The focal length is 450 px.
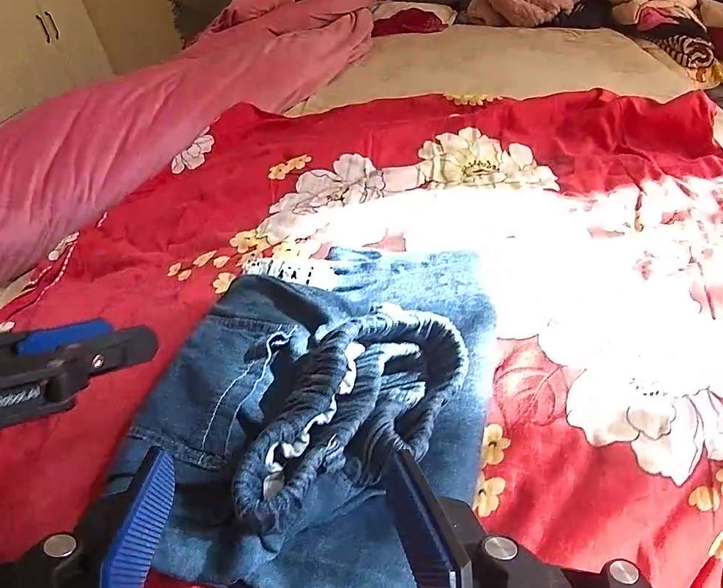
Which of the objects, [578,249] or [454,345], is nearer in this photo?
[454,345]

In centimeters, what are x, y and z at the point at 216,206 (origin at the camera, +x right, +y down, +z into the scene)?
(-15.3, -9.7, 46.5)

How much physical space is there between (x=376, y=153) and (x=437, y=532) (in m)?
0.452

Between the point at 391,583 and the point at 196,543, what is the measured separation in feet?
0.288

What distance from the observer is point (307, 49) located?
0.994m

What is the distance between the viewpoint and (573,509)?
0.577ft

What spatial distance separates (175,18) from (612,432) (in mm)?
2609

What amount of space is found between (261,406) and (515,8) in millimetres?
1706

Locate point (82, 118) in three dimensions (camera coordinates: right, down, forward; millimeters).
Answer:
(-412, -287, 560)

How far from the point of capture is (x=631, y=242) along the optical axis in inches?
12.48

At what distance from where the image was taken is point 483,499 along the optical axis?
19.1 centimetres

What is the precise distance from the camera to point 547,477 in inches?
7.60

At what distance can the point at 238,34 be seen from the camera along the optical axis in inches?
45.06

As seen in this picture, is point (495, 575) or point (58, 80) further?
point (58, 80)

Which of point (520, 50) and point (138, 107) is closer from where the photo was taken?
point (138, 107)

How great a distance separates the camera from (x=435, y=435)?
7.96 inches

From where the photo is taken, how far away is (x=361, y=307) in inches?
10.37

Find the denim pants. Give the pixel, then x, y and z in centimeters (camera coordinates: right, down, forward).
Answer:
(328, 422), at (-1.2, 5.1, 17.4)
